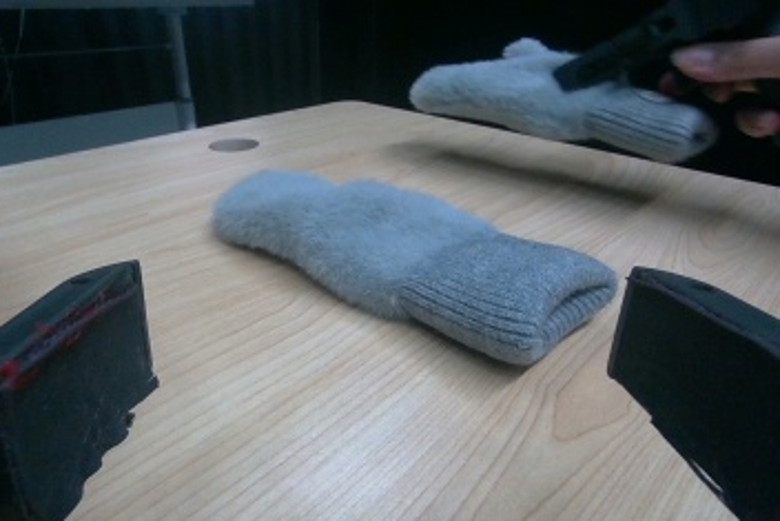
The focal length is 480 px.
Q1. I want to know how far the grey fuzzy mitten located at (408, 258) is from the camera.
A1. Approximately 9 inches.

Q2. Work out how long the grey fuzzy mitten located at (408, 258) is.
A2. Approximately 8 inches.

